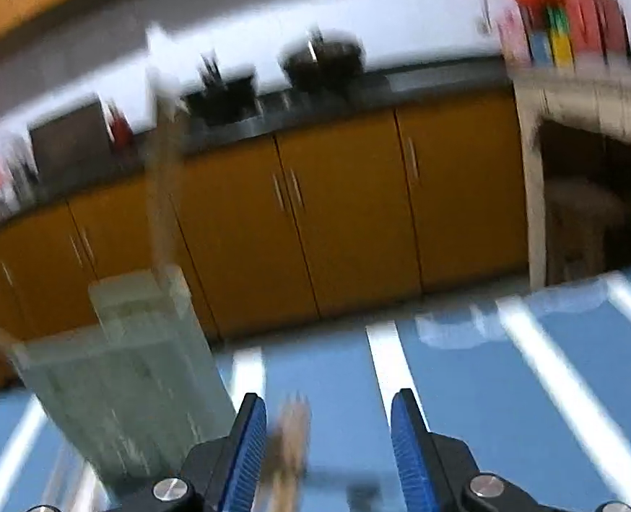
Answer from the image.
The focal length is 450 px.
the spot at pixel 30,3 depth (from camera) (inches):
49.6
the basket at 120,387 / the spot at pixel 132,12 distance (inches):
76.3
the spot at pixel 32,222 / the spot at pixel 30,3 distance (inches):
34.6
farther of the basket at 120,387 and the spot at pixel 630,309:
spot at pixel 630,309
